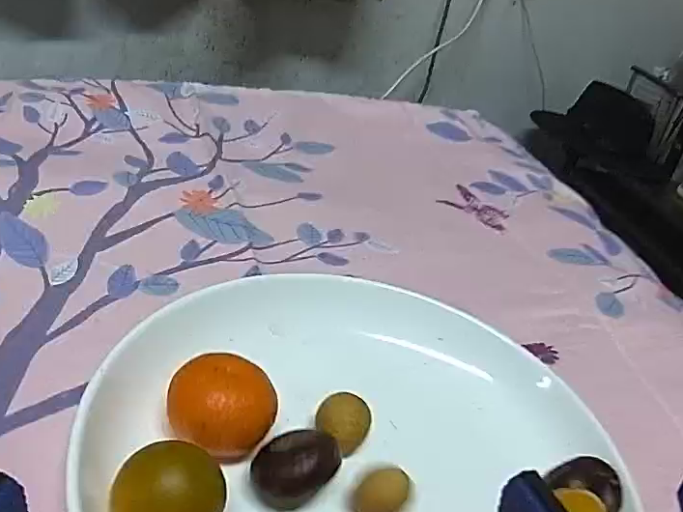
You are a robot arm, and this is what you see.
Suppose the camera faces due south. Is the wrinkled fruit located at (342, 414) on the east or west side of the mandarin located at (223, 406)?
west
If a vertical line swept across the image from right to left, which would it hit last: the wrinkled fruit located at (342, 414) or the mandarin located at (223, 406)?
the mandarin
